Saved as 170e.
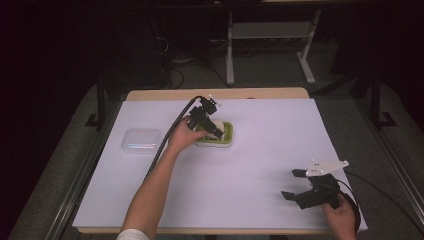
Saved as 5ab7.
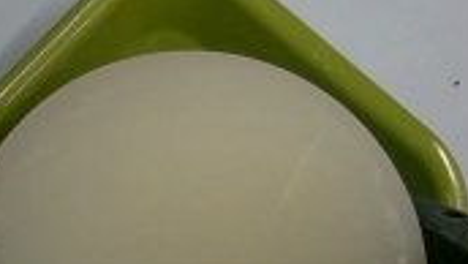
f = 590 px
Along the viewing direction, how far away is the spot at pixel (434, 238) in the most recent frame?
around 3.5 inches

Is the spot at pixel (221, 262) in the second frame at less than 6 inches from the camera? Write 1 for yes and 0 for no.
1

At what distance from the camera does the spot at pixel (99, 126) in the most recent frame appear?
around 3.0 inches

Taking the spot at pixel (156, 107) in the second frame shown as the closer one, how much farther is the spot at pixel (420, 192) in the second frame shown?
around 2.2 inches

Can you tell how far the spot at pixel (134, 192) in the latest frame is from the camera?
around 2.9 inches

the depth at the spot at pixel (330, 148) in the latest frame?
around 3.2 inches

